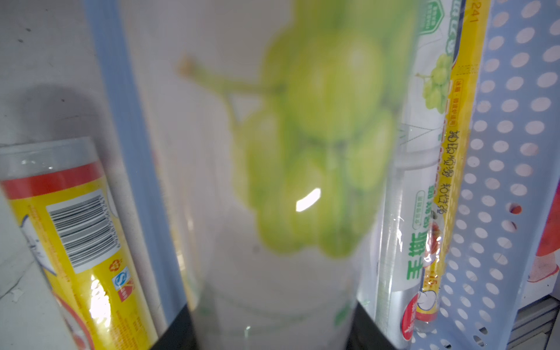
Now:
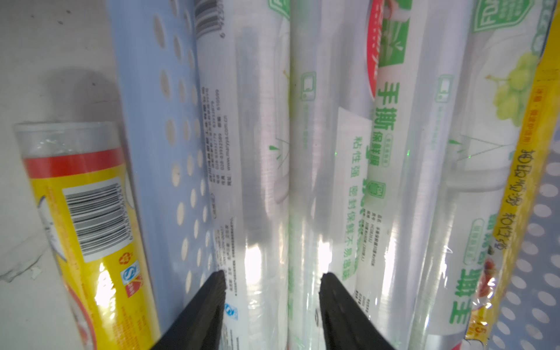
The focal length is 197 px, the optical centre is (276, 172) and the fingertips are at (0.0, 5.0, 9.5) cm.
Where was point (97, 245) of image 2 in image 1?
[86, 256]
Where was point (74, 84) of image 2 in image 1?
[43, 101]
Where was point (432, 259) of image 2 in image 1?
[390, 229]
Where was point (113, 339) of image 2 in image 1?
[111, 342]
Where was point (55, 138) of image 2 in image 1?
[33, 158]
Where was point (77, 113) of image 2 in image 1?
[49, 131]
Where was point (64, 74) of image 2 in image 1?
[30, 92]
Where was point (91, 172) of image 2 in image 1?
[73, 187]
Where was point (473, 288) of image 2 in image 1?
[422, 248]
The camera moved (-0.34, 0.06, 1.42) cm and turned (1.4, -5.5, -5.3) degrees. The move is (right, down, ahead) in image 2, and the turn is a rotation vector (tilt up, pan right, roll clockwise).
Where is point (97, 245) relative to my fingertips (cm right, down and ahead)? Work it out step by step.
Same point in image 1: (86, 256)
Lens distortion: small
With the camera's turn undone = (86, 256) rotated by (-1.4, 5.5, 5.3) degrees = (112, 239)
Disparity in x = 112 - 97 = 15 px
Pixels from centre = 112 - 276 = -164 px
Depth = (focal length · move right - pixels from centre · move ahead) / disparity = (197 · (-0.34) - (-164) · 1.42) / 15 = (-66.98 - (-232.88)) / 15 = 165.9 / 15 = 11.1 cm
Right of the camera ≈ -10.1 cm
Down from the camera ≈ 3.9 cm
From the fingertips = (right, down, depth) - fingertips = (-10.1, 3.9, 11.1) - (0.0, 5.0, 9.5) = (-10.1, -1.1, 1.6) cm
Between the fingers? no
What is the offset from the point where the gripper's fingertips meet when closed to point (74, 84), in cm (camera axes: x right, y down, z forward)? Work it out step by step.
Same point in image 1: (43, 101)
Lens distortion: small
With the camera's turn undone = (43, 101) rotated by (-1.4, 5.5, 5.3) degrees = (92, 95)
Disparity in x = 92 - 74 = 18 px
Pixels from centre = 92 - 276 = -184 px
Depth = (focal length · move right - pixels from centre · move ahead) / disparity = (197 · (-0.34) - (-184) · 1.42) / 18 = (-66.98 - (-261.28)) / 18 = 194.3 / 18 = 10.8 cm
Right of the camera ≈ -11.1 cm
Down from the camera ≈ -4.6 cm
From the fingertips = (right, down, depth) - fingertips = (-11.1, -4.6, 10.8) - (0.0, 5.0, 9.5) = (-11.1, -9.6, 1.3) cm
Between the fingers? no
